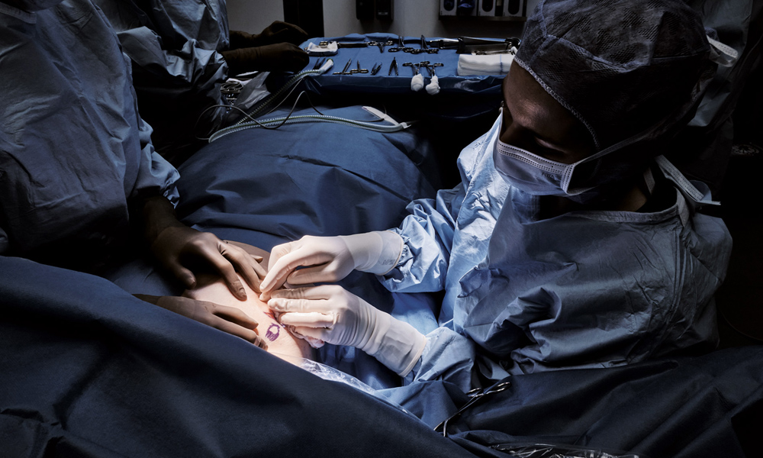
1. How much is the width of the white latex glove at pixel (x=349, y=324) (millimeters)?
81 millimeters
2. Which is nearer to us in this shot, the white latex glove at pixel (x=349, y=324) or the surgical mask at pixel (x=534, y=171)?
the surgical mask
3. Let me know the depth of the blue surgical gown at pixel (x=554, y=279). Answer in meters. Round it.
0.75 meters
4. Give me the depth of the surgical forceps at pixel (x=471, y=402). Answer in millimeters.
727 millimeters
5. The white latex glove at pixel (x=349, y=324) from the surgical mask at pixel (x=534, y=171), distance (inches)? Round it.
15 inches
